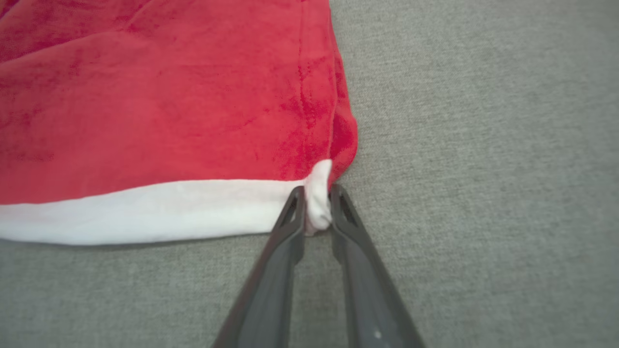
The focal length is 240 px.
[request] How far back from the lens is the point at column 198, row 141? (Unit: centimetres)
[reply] 11.3
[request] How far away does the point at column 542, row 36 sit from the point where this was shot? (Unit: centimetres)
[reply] 12.1
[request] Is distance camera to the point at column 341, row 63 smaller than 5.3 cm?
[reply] No
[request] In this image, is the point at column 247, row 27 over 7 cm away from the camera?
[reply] Yes
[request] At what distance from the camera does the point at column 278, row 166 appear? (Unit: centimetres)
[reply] 10.4
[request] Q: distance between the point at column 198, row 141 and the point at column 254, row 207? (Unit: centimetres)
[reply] 4.4
